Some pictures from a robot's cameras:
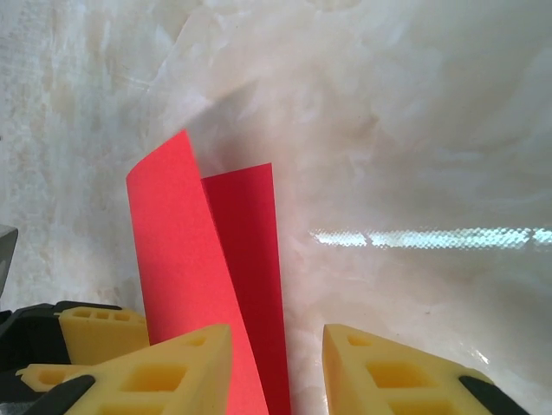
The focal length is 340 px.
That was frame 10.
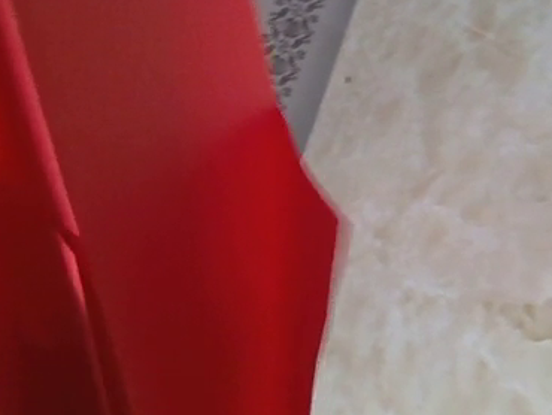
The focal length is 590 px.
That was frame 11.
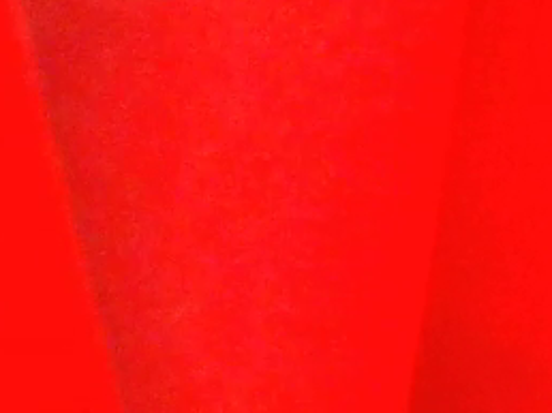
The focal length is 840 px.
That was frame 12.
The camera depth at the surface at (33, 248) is 82 millimeters.
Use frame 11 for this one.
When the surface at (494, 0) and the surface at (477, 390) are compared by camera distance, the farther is the surface at (494, 0).
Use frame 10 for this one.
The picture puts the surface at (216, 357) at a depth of 74 millimeters.
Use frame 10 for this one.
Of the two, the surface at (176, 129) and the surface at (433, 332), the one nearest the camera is the surface at (433, 332).
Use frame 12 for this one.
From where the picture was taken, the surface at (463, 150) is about 80 millimeters away.
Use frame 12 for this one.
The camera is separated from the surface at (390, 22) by 75 millimeters.
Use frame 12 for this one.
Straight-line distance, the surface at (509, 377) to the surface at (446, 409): 7 millimeters.
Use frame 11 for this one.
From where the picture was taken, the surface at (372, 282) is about 507 millimeters away.
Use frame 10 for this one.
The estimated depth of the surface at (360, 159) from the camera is 126 millimeters.
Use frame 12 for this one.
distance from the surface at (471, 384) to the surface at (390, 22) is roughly 37 millimeters
